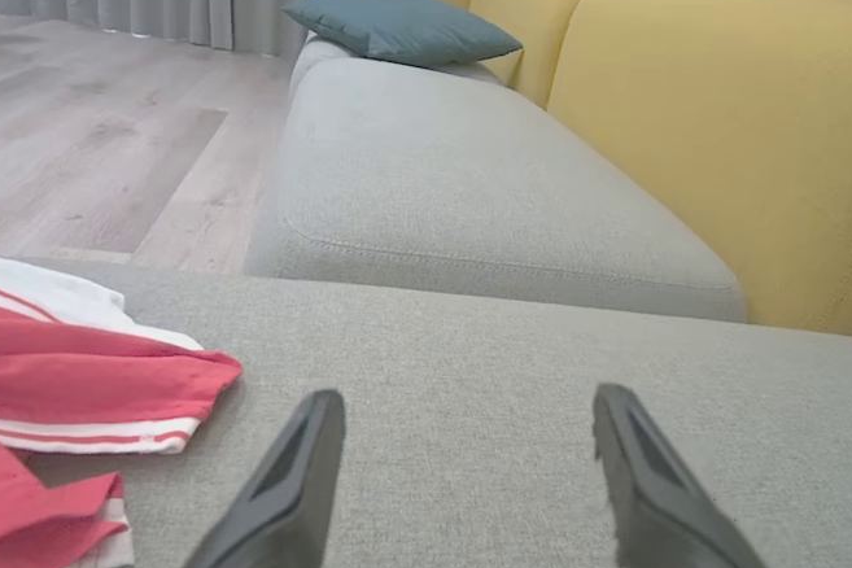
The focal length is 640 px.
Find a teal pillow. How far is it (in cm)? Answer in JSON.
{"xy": [392, 27], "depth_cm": 157.1}
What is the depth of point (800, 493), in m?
0.322
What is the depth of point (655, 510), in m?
0.080
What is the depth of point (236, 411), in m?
0.301
